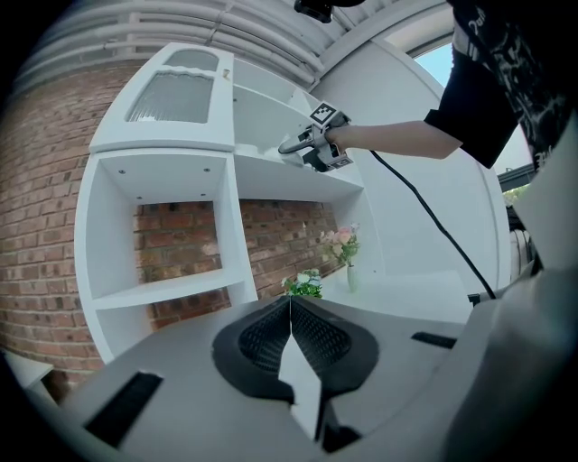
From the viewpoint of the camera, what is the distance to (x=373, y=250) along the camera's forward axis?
2.241 feet

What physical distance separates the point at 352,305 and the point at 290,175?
1.741ft

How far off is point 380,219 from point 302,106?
71.9 centimetres

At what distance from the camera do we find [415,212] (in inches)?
20.11

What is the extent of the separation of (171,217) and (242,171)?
31.9 centimetres

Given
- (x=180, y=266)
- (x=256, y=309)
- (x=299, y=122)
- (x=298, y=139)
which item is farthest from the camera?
(x=299, y=122)

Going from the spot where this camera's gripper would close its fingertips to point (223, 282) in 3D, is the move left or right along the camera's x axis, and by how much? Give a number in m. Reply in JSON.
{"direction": "left", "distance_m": 0.113}

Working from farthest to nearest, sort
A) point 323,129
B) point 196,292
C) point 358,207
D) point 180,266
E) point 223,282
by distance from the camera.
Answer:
1. point 358,207
2. point 180,266
3. point 323,129
4. point 223,282
5. point 196,292

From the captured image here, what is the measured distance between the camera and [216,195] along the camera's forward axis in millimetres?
357

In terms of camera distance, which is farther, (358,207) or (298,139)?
(358,207)

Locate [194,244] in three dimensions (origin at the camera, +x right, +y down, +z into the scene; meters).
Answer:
(-0.337, 0.052, 0.433)

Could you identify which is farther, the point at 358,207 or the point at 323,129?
the point at 358,207

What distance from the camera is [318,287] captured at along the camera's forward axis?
465 millimetres

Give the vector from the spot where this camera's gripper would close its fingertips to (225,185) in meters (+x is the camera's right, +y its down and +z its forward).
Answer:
(-0.142, -0.150, 0.157)

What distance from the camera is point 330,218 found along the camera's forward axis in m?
0.977

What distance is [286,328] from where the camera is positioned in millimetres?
97

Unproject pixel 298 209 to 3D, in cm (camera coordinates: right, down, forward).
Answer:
(5.7, -12.2, 78.8)

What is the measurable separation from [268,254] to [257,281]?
0.129 m

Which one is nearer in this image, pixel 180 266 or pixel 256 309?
pixel 256 309

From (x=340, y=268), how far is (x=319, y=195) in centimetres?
55.6

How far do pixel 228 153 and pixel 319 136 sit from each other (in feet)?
0.686

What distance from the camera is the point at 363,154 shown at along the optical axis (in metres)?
0.657

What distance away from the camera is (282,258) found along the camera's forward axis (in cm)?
64.9

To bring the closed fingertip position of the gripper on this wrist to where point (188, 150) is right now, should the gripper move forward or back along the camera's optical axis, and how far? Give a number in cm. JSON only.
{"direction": "forward", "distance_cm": 9.0}

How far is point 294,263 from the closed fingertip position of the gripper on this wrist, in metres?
0.591

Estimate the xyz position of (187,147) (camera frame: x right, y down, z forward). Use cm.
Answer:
(-19.1, -15.8, 19.9)

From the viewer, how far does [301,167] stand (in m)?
0.384
